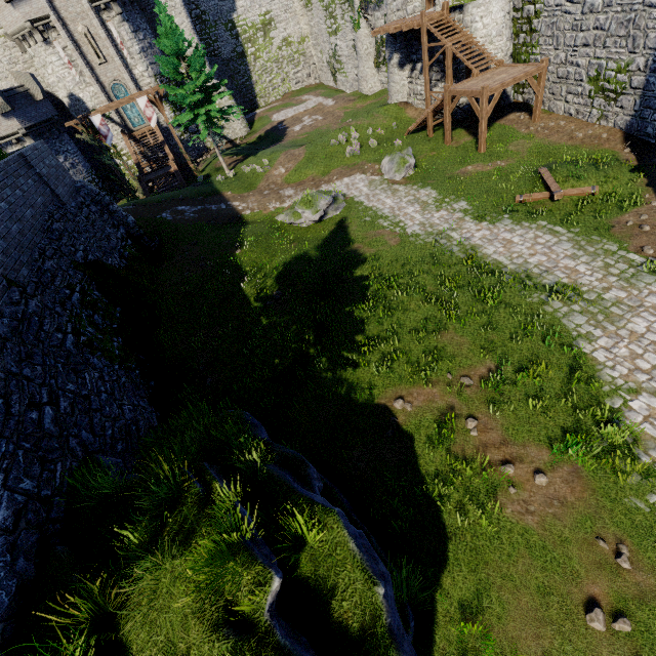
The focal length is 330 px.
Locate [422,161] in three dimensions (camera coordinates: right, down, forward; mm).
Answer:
(6102, -10720, 21109)

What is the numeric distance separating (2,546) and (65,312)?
21.6 feet

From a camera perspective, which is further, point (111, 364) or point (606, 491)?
point (111, 364)

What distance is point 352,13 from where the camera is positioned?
34562 millimetres

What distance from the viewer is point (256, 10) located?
4150cm

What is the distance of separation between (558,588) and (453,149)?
72.8 feet

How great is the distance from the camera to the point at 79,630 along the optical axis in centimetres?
414

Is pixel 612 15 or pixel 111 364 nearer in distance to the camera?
pixel 111 364

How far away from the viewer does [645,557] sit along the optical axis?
19.8 ft

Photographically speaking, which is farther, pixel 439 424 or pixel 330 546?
pixel 439 424

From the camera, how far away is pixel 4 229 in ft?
30.1

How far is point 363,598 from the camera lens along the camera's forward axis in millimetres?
4477

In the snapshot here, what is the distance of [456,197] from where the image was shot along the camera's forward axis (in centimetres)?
1681

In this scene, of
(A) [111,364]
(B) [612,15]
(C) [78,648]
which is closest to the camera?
(C) [78,648]

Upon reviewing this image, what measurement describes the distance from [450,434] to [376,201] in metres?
14.7

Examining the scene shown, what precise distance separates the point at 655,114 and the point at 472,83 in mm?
8810

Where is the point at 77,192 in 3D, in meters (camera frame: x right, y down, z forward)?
(-11.68, -6.33, 15.28)

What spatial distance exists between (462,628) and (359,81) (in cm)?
4559

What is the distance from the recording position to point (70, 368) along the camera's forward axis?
27.3ft

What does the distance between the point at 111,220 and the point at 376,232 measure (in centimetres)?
1334

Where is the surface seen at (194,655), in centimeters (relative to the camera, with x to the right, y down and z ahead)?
(-154, 377, 378)

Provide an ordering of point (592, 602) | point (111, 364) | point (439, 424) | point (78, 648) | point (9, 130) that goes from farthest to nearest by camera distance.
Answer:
point (9, 130) → point (111, 364) → point (439, 424) → point (592, 602) → point (78, 648)

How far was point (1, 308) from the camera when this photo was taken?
25.1ft
